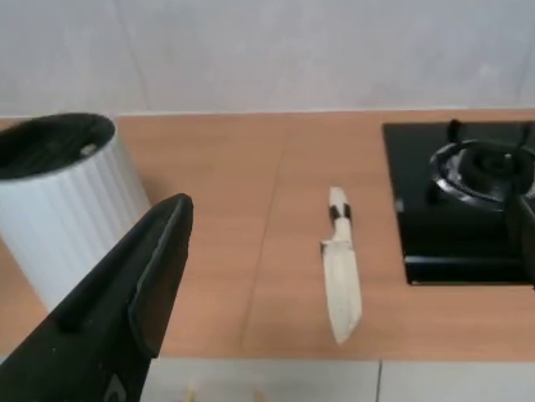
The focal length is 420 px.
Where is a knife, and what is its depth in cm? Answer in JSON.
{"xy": [341, 282], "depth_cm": 51.2}
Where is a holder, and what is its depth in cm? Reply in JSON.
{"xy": [62, 199], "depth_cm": 38.6}
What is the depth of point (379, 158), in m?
0.74
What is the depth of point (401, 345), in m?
0.46
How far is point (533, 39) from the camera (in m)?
0.80
